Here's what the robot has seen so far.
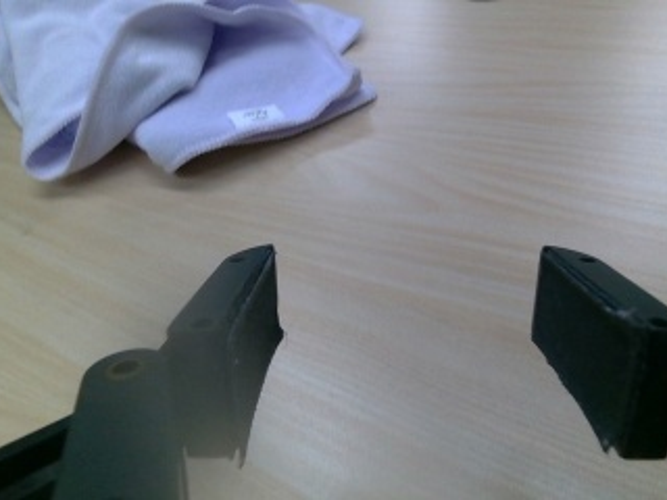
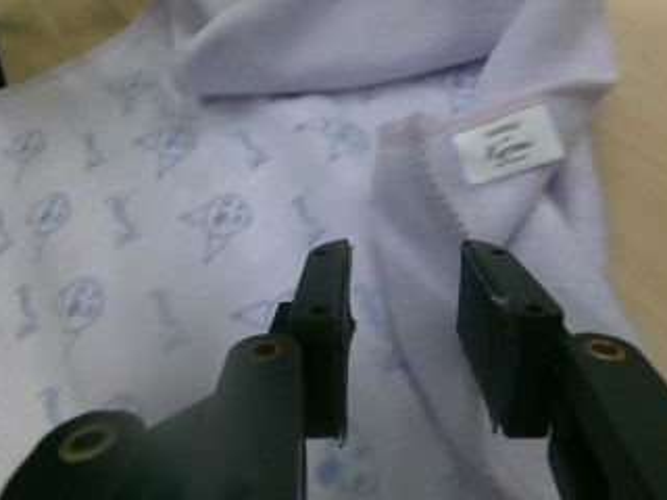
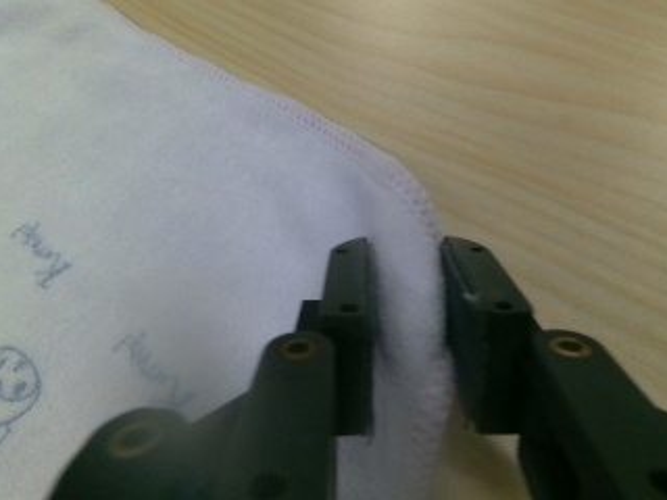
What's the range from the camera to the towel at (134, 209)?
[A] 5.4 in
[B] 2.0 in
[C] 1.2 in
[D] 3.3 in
A
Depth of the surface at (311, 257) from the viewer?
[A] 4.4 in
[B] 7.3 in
A
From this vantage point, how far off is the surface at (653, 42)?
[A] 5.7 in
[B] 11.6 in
A
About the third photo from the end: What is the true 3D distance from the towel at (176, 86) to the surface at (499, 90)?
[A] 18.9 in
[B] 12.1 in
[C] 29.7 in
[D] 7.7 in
D
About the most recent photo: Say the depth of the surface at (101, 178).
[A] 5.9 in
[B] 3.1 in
A
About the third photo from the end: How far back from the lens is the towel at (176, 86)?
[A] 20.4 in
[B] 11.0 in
B
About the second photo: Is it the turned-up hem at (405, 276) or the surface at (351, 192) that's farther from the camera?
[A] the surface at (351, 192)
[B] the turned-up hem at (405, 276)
A
